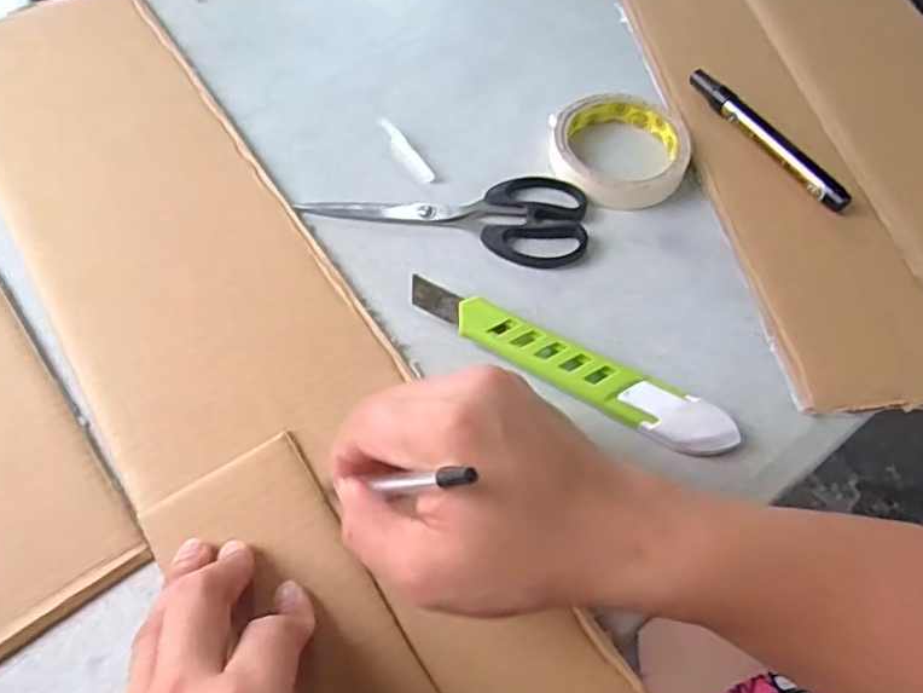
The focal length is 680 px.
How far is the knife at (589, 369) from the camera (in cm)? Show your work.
Opposite edges: (410, 286), (737, 448)
Real size parallel to the image plane ≈ 19.5 cm
Size in pixels = √((737 − 410)² + (448 − 286)²) = 365 px
Depth = focal length × real size ÷ size in pixels = 680 × 19.5 ÷ 365 = 36.3 cm
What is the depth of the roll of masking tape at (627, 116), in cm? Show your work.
Opposite edges: (548, 152), (691, 152)
Real size parallel to the image plane ≈ 9.6 cm
Size in pixels = 691 − 548 = 143 px
Depth = focal length × real size ÷ size in pixels = 680 × 9.6 ÷ 143 = 45.7 cm
